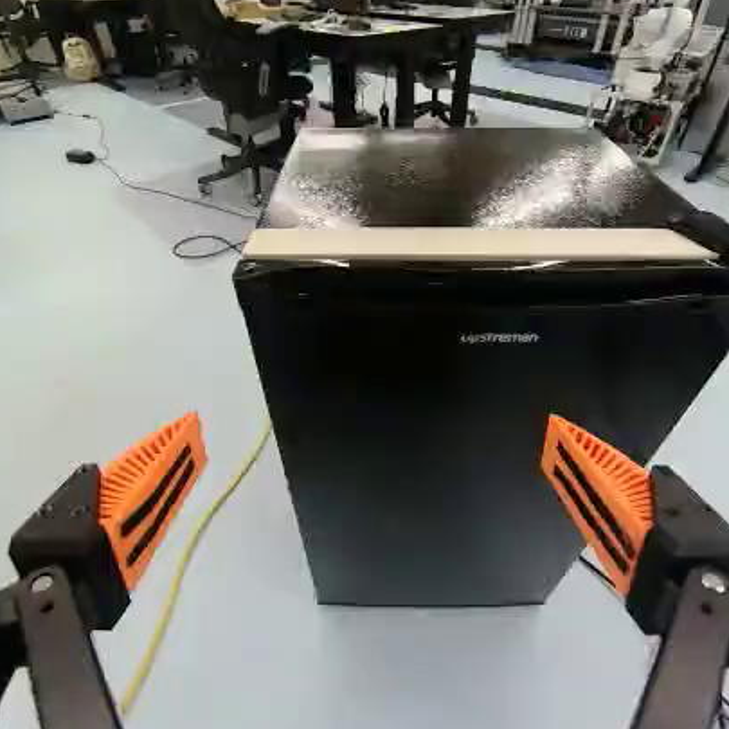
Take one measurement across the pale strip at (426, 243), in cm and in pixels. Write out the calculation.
True span: about 42.3 cm
Edges: (247, 243), (697, 243)
Apparent span = 697 - 247 = 450 px
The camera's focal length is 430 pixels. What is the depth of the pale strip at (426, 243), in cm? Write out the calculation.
Distance from the camera = focal length * true span / apparent span = 430 * 42.3 / 450 = 40.4 cm
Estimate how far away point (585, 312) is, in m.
0.380
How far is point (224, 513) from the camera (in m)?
1.029
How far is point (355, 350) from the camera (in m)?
0.412
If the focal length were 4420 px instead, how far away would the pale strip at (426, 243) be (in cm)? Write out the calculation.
Distance from the camera = focal length * true span / apparent span = 4420 * 42.3 / 450 = 415.5 cm
